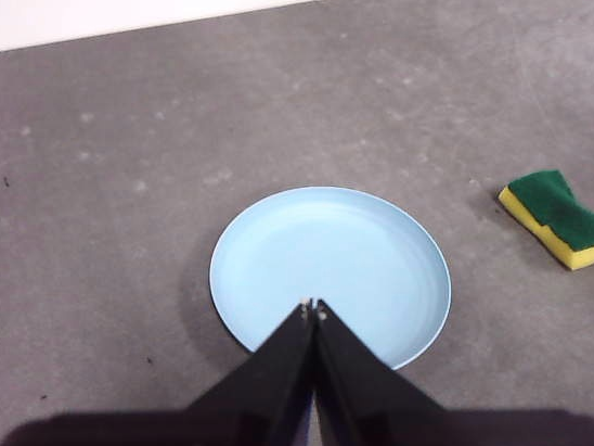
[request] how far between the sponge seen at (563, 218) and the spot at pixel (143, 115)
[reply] 0.476 m.
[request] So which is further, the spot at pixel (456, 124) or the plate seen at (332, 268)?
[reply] The spot at pixel (456, 124).
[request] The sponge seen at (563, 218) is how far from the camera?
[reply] 0.467 m.
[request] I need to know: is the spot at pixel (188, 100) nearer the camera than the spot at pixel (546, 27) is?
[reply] Yes.
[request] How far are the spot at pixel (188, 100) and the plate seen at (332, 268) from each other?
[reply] 0.319 m.
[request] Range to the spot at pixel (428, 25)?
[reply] 0.810 m.
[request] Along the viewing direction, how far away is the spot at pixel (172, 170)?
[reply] 0.534 m.
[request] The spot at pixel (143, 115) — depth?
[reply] 0.599 m.
